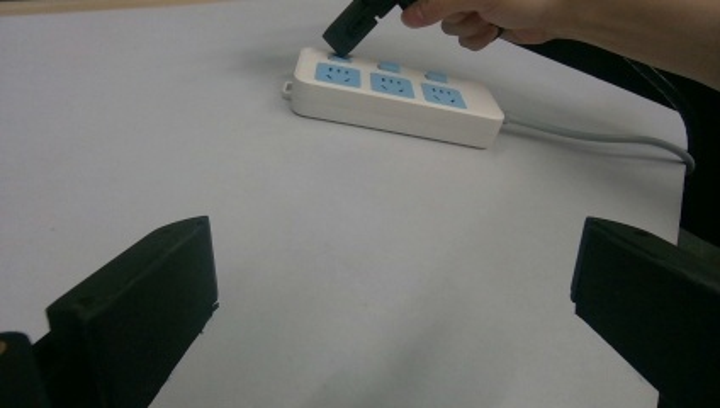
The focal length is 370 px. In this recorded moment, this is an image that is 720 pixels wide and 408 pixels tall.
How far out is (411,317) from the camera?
17.4cm

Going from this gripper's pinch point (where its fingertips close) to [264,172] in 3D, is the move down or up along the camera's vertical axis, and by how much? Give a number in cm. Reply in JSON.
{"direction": "up", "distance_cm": 2.7}

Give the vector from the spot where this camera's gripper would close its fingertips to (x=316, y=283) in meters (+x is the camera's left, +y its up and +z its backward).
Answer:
(0.031, -0.030, -0.064)

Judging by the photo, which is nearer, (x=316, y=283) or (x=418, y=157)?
(x=316, y=283)

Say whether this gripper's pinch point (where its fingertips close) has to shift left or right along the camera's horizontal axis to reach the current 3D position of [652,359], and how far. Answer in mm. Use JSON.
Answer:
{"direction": "right", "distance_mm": 48}

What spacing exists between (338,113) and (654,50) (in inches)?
9.34

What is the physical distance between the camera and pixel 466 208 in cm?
24.1

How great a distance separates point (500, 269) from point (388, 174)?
3.69 inches

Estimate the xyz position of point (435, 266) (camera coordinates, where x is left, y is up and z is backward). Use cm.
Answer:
(-4.1, -3.4, -20.1)

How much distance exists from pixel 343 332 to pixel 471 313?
0.216 ft

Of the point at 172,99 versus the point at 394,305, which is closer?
the point at 394,305

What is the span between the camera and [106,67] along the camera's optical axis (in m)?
0.278

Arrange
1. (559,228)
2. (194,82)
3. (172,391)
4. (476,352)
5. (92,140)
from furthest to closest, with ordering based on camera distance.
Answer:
(194,82) → (559,228) → (92,140) → (476,352) → (172,391)

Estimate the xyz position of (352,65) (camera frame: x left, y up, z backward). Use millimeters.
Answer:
(6, 113, -300)

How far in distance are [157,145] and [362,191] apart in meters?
0.130

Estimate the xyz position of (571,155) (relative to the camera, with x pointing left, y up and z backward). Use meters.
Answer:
(-0.187, 0.043, -0.325)

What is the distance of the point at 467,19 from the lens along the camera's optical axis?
30.3 cm

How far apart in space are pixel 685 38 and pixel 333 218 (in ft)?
0.907

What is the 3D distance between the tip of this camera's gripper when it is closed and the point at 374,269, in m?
0.081

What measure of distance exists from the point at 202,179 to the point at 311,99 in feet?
0.331

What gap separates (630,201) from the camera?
0.292 m

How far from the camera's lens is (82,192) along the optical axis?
7.40 inches

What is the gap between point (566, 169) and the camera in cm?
30.7

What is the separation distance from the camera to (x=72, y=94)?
245mm

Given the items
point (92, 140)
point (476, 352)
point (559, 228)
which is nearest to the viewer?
point (476, 352)

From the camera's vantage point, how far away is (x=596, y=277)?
0.271ft
